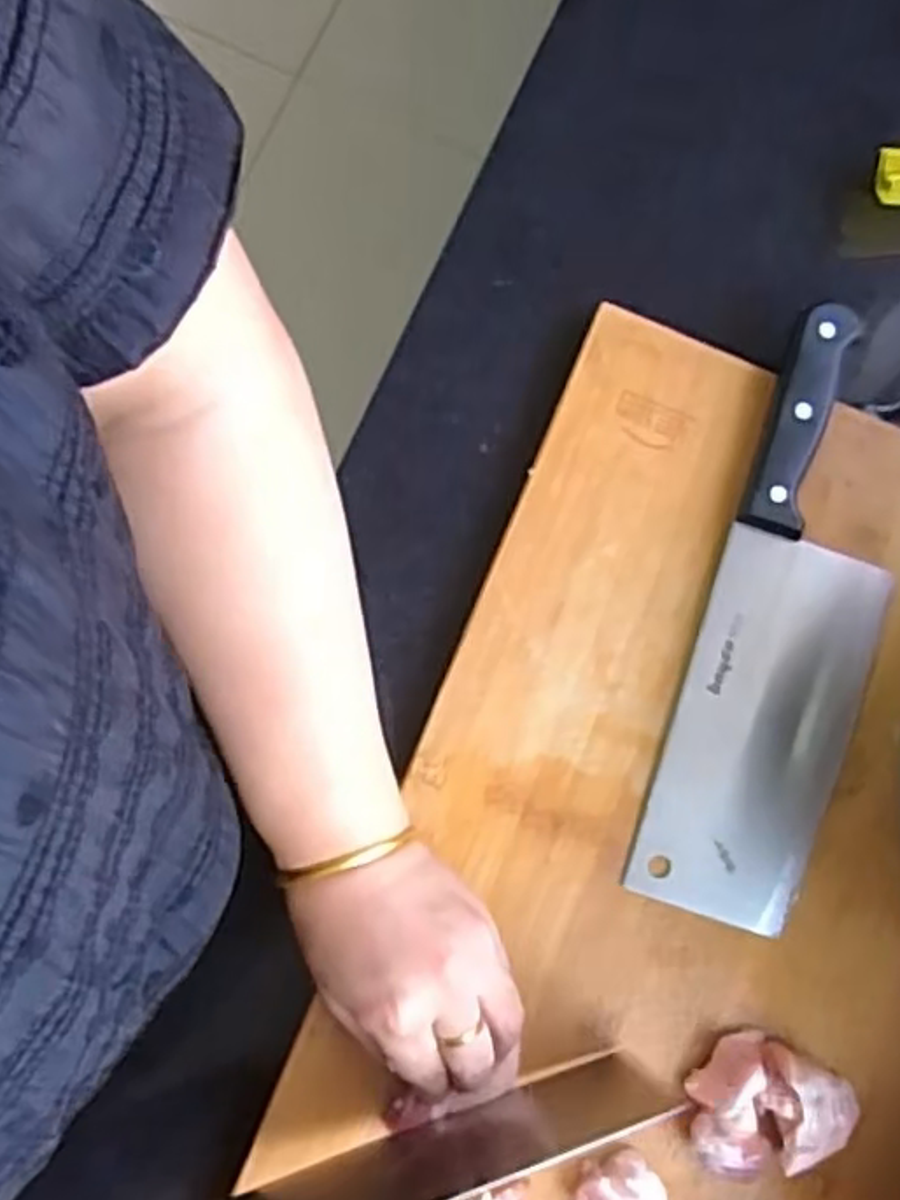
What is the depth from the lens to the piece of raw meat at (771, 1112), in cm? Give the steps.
Opposite edges: (686, 1109), (859, 1109)
Real span across the view ≈ 7.4 cm
Apparent span = 859 − 686 = 173 px
Focal length ≈ 1010 px
Depth = focal length × real span / apparent span = 1010 × 7.4 / 173 = 43.2 cm
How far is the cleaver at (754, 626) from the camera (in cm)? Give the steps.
Opposite edges: (854, 315), (670, 906)
Real span across the view ≈ 27.8 cm
Apparent span = √((854 − 670)² + (906 − 315)²) = 619 px
Depth = focal length × real span / apparent span = 1010 × 27.8 / 619 = 45.4 cm
